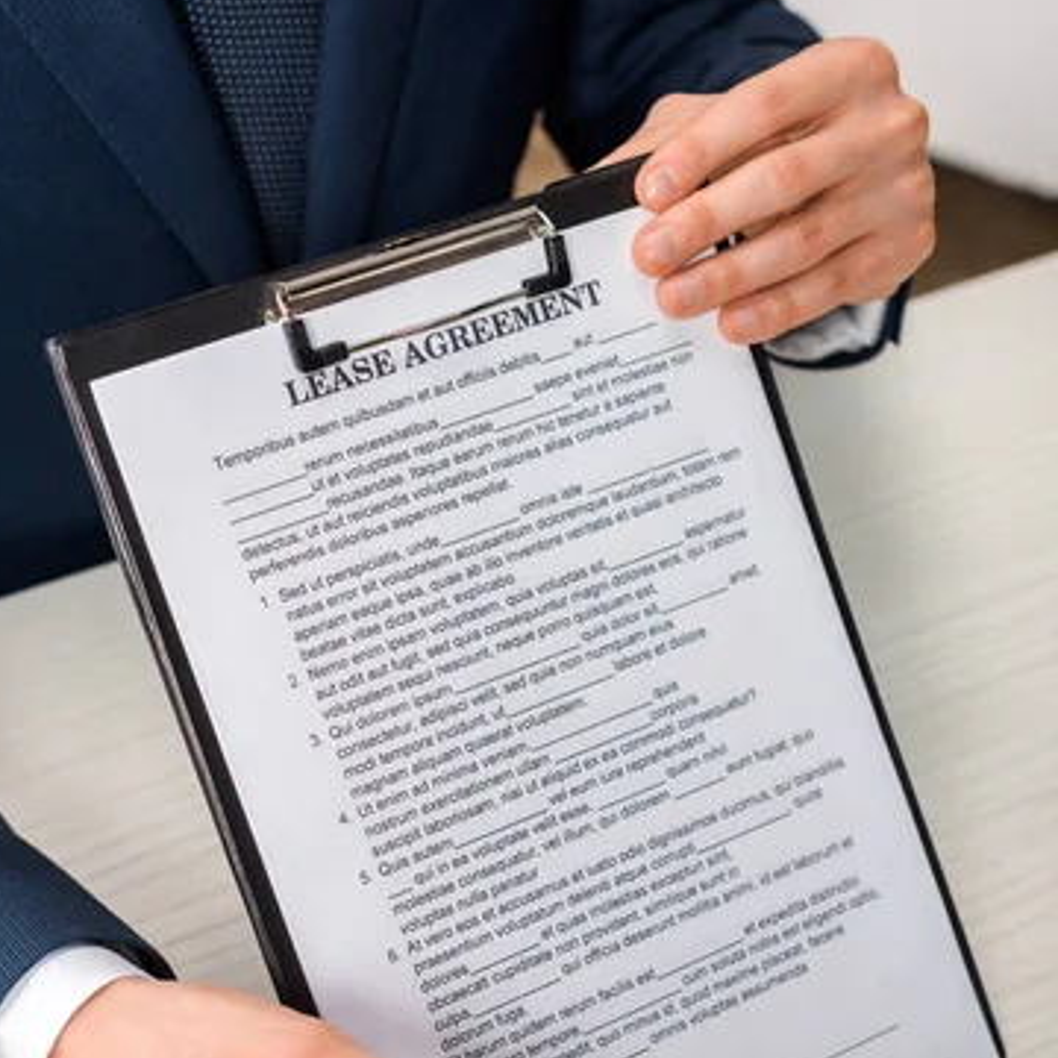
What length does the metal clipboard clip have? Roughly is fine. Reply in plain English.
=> The overall length of the metal clipboard clip works out to 89 millimetres.
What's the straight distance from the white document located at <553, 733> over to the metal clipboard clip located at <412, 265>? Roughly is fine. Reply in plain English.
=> distance from the white document located at <553, 733> to the metal clipboard clip located at <412, 265> is roughly 145 millimetres
